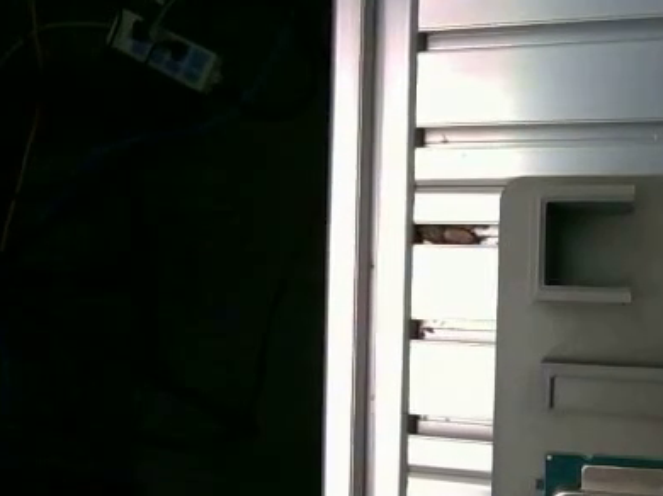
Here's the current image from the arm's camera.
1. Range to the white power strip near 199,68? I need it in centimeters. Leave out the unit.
119.8
